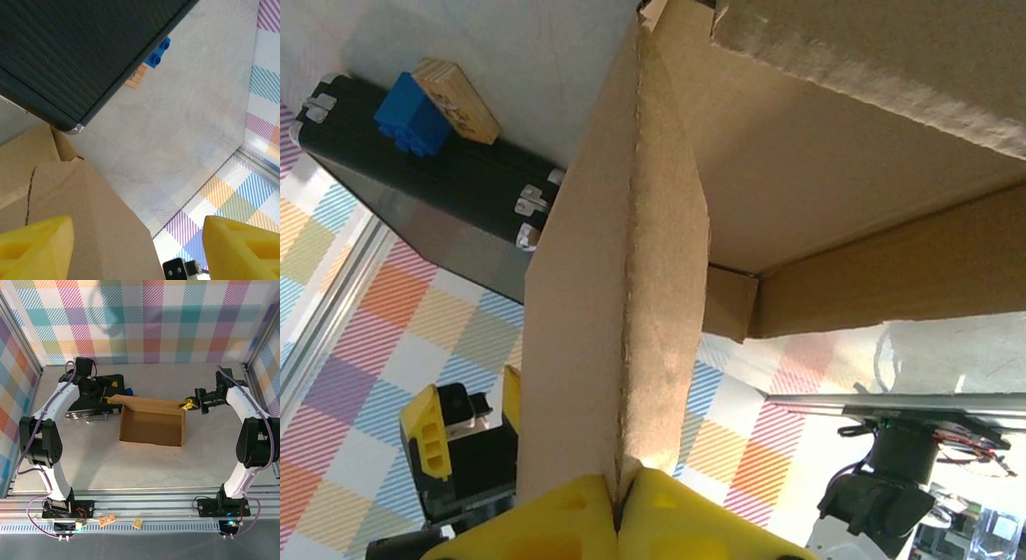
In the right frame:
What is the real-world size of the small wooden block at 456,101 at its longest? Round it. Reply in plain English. I'd guess 6 cm.
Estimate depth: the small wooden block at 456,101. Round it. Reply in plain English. Approximately 31 cm.
